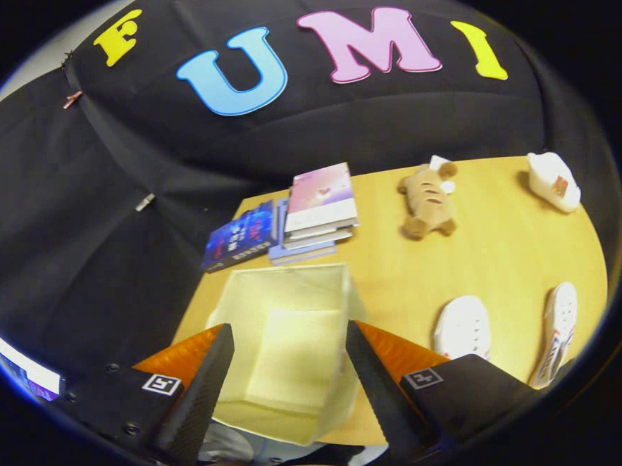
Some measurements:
Guess how far the dark blue book located at (242, 238) is from the lens.
[A] 609 mm
[B] 2570 mm
[C] 1251 mm
Answer: [A]
which of the brown plush toy located at (429, 200) and pixel (290, 407) does the camera see from farther away
[A] the brown plush toy located at (429, 200)
[B] pixel (290, 407)
Answer: [A]
How far away from the viewer does the cream fabric storage box located at (287, 303) sit?
[A] 601 mm
[B] 418 mm
Answer: [B]
Depth of pixel (452, 198) from the viewer?
[A] 1838 mm
[B] 3457 mm
[C] 978 mm
[D] 520 mm
Answer: [D]
How much deeper does pixel (261, 191) sit in the image than pixel (440, 178)?
[A] 404 mm
[B] 85 mm
[C] 185 mm
[D] 883 mm
Answer: [A]
I'm trying to figure out if pixel (231, 85) or pixel (339, 305) is closer to the camera. Which?
[A] pixel (339, 305)
[B] pixel (231, 85)
Answer: [A]
From this vantage point, how far off is pixel (364, 236)?
[A] 300 mm
[B] 547 mm
Answer: [B]
